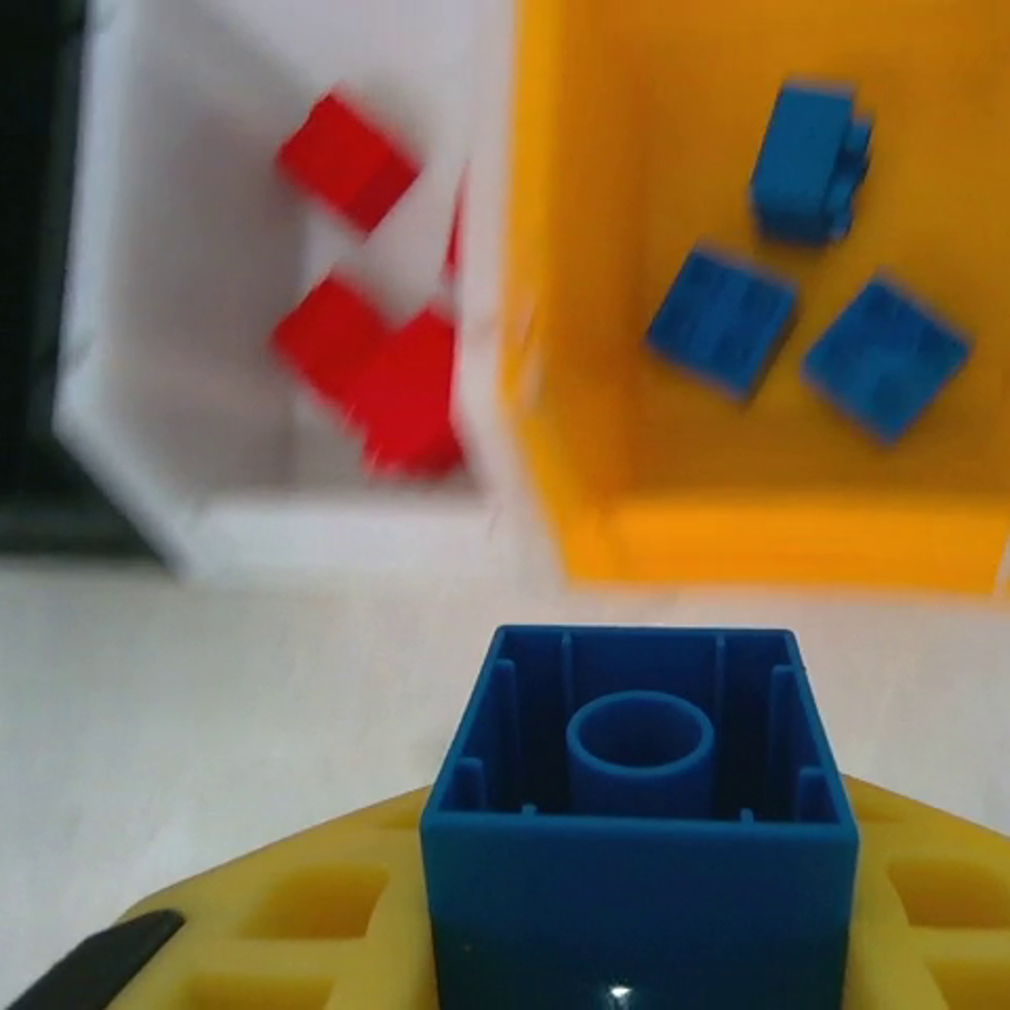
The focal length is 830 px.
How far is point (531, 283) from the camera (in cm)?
17.1
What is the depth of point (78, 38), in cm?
21.5
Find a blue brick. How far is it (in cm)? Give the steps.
Location: (638, 825)
Edge pixels: (423, 818), (851, 818)
Apparent size = 851 - 423 = 428 px
Physical size ≈ 3.0 cm
Distance from the camera = focal length × physical size / apparent size = 830 × 3.0 / 428 = 5.8 cm
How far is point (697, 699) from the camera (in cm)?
8.7
